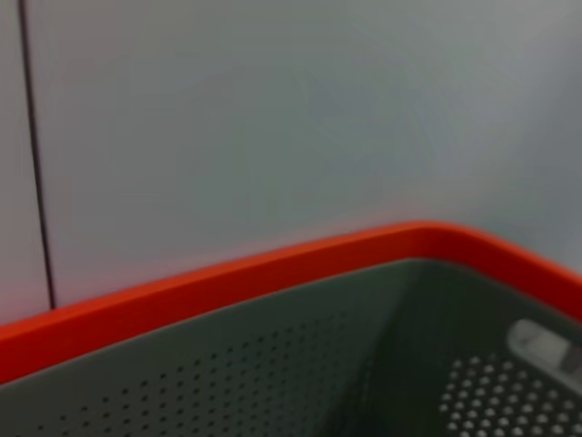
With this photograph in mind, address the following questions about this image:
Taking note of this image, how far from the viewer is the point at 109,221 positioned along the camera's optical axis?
0.809 ft

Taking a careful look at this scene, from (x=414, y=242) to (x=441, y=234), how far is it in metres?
0.02

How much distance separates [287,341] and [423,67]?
0.18m

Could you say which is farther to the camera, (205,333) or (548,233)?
(548,233)

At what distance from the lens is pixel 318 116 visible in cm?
28.9

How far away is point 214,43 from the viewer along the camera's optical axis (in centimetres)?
23.7

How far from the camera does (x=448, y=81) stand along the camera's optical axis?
0.34m

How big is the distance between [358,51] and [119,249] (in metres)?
0.15

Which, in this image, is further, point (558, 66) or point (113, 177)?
point (558, 66)

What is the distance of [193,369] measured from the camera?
29.8cm

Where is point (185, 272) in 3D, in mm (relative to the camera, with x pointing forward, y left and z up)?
(283, 51, -26)

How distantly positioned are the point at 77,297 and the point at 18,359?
3.5cm

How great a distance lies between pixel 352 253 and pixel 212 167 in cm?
11.1

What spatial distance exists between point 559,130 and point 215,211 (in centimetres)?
31.0

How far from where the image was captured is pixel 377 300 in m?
0.36

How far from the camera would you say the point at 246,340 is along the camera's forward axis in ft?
1.03

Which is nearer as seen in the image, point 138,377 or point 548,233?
point 138,377

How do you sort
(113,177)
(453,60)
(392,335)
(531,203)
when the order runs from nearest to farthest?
(113,177)
(453,60)
(392,335)
(531,203)

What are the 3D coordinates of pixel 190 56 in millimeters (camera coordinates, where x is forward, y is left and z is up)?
(234, 40, 70)

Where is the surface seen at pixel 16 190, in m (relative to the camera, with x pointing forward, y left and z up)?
(0.218, 0.104, 0.012)

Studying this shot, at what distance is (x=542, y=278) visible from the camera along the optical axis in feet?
1.07

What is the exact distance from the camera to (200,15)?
229 mm

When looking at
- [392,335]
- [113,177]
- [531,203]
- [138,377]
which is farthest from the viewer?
[531,203]
